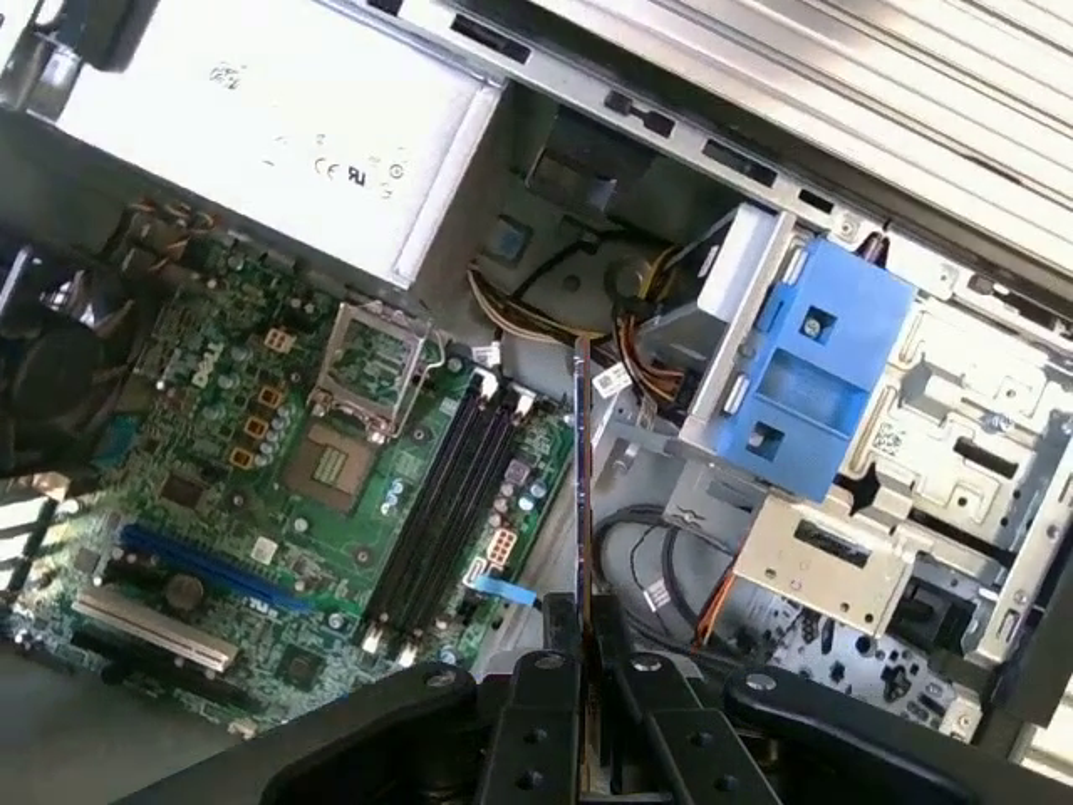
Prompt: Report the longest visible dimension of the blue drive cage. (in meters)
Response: The real-world length of the blue drive cage comes to approximately 0.082 meters.

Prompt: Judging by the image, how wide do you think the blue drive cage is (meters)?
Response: Side to side, the width of the blue drive cage is about 0.045 meters.

